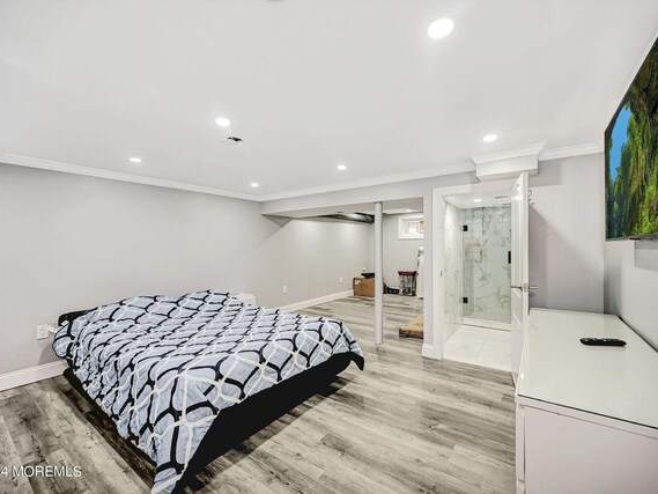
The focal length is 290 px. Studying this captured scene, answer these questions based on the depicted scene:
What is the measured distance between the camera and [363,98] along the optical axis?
5.91ft

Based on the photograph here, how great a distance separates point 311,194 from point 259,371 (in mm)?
3068

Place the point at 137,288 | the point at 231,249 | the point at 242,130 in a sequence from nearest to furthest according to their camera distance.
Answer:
the point at 242,130 < the point at 137,288 < the point at 231,249

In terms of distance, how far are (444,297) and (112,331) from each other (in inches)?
141

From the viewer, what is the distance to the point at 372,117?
2063 millimetres

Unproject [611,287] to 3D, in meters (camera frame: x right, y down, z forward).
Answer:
(2.37, 0.34, 2.33)

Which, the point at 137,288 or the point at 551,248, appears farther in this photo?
the point at 137,288

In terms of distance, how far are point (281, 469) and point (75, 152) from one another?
330 centimetres

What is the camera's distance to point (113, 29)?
1250 mm

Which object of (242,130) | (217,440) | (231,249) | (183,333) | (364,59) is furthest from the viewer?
(231,249)

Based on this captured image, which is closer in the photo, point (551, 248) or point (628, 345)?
point (628, 345)

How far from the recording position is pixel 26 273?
300cm

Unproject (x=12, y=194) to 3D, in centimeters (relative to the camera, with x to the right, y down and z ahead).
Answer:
(-317, -52, 294)

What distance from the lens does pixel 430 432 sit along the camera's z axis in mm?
2103

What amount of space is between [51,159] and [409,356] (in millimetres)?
4492

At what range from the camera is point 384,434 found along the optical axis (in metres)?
2.10

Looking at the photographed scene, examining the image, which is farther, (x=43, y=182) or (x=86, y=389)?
(x=43, y=182)

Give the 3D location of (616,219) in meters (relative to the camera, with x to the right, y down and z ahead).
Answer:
(1.75, -0.17, 1.69)

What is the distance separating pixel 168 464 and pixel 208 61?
6.91 feet

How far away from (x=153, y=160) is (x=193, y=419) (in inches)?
103

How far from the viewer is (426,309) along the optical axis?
352 cm

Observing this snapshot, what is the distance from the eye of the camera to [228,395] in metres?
1.88

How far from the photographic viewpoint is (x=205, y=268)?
4.52 m
